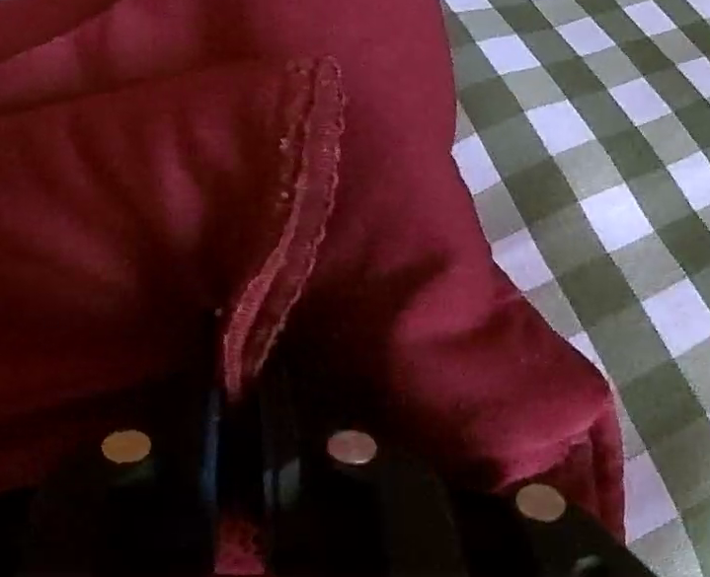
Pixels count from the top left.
### How far is the point at (106, 192) from where the picture was taken? Reply in plain English.
Approximately 13 centimetres.

### What's the depth of the point at (106, 144) in this frame? Reply in plain English.
Estimated at 13 centimetres.

### closest to cam between the point at (524, 276) and the point at (538, 76)? Reply in plain English.
Looks like the point at (524, 276).

### Could you estimate how far the point at (61, 137) is from the camera? Reply in plain English.
Its depth is about 13 centimetres.

### Could you work out the distance between the point at (538, 76) and the point at (50, 80)? Reply in plain English.
They're about 14 centimetres apart.

### Say which is nearer to the lens: the point at (666, 410) or the point at (50, 80). Reply in plain English.
The point at (666, 410), I think.

